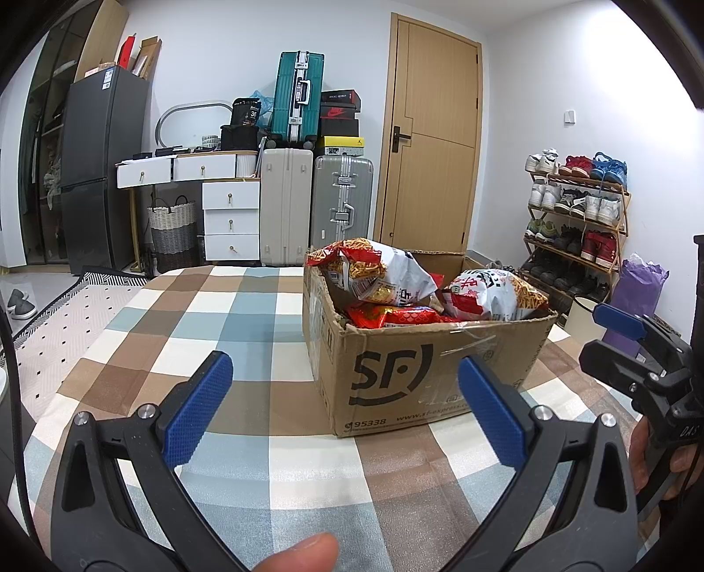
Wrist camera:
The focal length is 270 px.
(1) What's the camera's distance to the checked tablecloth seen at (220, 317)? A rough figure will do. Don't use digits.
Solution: Four hundred twenty-seven millimetres
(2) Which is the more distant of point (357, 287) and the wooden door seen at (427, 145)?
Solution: The wooden door seen at (427, 145)
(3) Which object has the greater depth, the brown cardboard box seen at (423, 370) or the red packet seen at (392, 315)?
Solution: The red packet
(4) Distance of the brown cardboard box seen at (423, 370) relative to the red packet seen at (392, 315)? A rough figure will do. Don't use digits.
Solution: Sixty-eight millimetres
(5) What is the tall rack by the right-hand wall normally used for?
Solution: It is used for storing shoes.
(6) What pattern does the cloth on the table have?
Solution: It has a checked pattern of brown, blue and white squares.
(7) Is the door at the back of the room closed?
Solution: Yes, it is closed.
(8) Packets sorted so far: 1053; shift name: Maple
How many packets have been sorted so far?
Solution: 1053 packets
